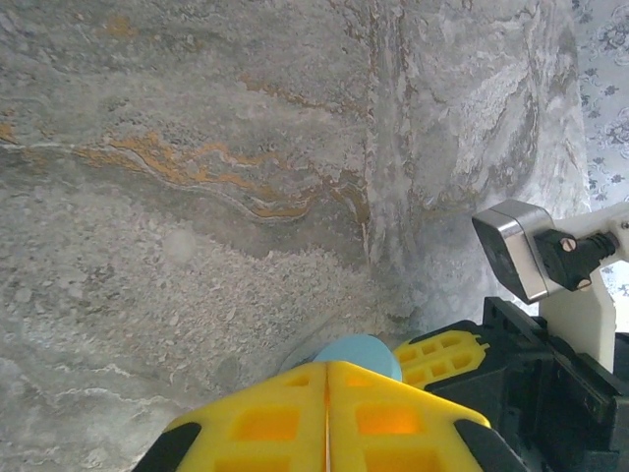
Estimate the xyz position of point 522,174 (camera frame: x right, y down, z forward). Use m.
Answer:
(0.178, -0.054, 0.336)

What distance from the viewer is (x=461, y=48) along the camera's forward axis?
0.262m

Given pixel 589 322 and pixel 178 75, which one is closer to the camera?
pixel 178 75

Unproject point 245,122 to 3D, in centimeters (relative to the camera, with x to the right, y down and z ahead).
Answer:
(-3.0, -4.6, 15.5)

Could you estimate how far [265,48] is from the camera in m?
0.160

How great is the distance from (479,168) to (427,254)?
8.9 centimetres

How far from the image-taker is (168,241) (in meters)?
0.137

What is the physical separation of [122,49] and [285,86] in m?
0.066

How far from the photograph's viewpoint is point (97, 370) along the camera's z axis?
0.405 feet

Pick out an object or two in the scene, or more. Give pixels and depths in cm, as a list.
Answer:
- cyan case [359, 352]: 15.5 cm

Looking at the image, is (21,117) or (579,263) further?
(579,263)

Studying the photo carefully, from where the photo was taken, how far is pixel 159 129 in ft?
0.438

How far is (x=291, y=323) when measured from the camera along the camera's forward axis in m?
0.175

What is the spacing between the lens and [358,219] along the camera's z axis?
0.201 meters

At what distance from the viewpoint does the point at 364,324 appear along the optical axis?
0.207 metres

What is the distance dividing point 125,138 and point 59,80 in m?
0.023

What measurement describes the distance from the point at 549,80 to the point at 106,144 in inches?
15.86

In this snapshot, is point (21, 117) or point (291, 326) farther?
point (291, 326)
